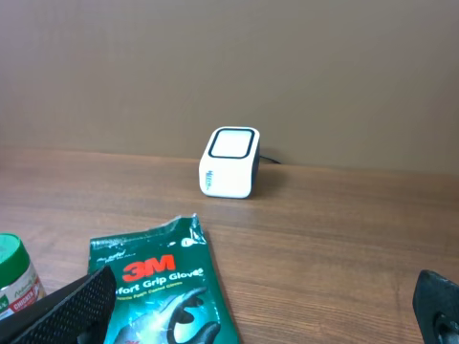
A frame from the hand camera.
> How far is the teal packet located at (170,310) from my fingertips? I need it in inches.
approximately 9.3 inches
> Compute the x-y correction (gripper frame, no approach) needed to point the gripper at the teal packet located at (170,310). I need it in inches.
left: 3.5 inches, down: 6.6 inches
